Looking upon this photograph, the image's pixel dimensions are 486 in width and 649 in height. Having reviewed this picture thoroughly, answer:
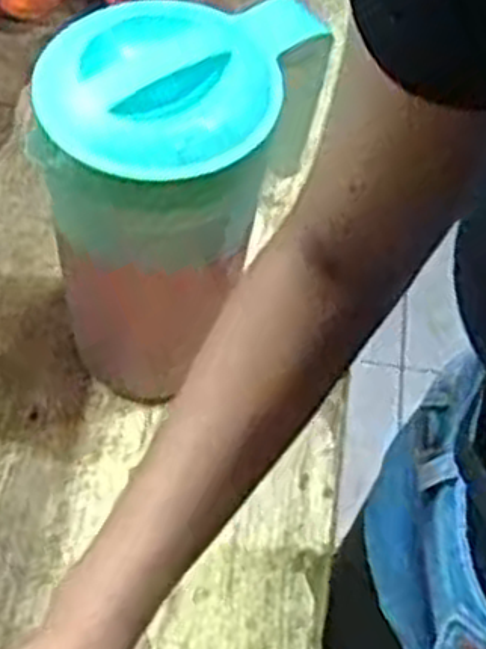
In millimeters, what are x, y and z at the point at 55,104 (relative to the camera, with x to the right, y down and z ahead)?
(-89, -104, 501)

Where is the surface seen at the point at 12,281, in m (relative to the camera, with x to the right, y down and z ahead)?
(-0.159, -0.030, 0.734)

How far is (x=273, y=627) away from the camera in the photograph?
622 mm

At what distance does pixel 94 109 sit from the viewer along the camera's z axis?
0.50 metres

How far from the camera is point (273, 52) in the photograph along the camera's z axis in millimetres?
539

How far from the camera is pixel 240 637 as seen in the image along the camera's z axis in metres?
0.62

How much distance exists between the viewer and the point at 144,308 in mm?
691

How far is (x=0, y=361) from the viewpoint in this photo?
27.60 inches

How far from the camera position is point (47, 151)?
51.0 cm

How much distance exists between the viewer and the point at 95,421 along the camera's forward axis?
0.68 metres

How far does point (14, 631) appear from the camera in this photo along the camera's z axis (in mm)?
606

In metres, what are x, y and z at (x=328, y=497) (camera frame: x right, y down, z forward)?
(0.051, 0.105, 0.670)

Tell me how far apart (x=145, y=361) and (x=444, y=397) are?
209 millimetres

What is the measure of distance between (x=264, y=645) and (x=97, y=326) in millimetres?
217
